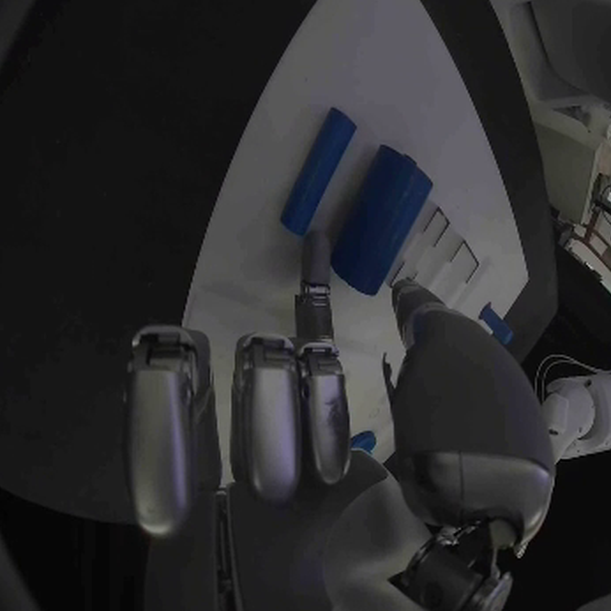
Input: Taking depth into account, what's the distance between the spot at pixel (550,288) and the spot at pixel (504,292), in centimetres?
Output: roughly 27.3 centimetres
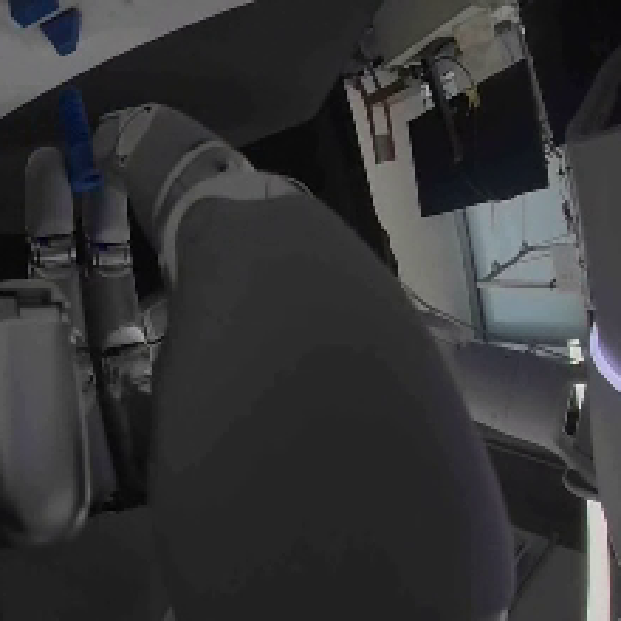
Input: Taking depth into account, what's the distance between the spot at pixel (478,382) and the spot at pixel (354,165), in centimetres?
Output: roughly 131.6 centimetres
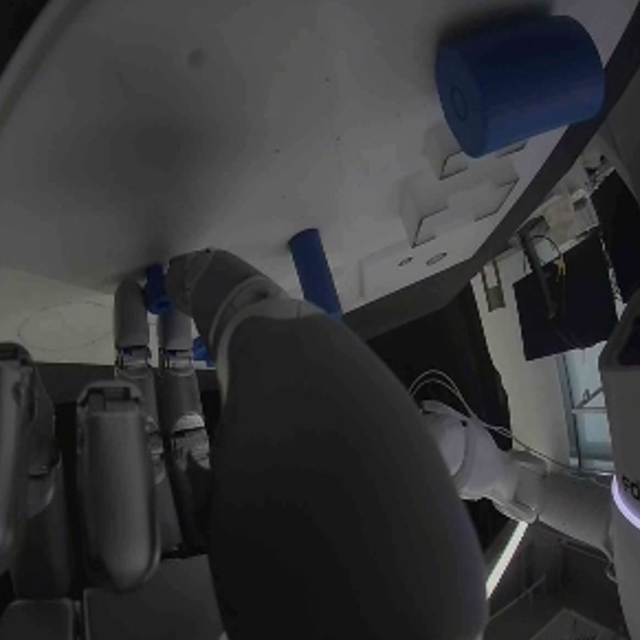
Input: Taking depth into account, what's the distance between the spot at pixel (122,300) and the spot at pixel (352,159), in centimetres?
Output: roughly 11.7 centimetres
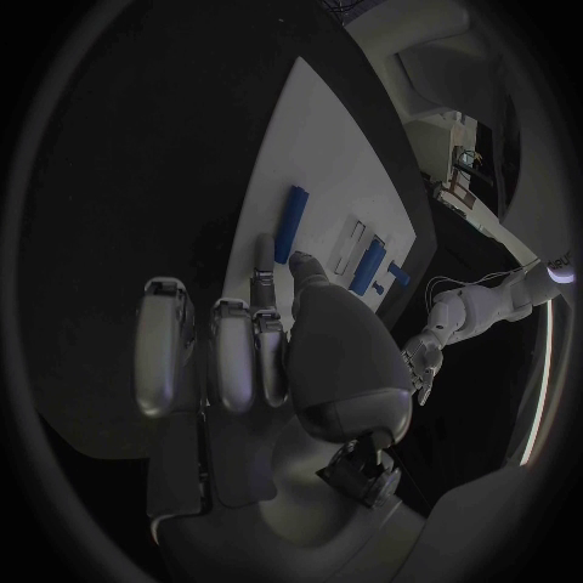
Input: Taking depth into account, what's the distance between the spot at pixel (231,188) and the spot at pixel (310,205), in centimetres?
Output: roughly 6.9 centimetres
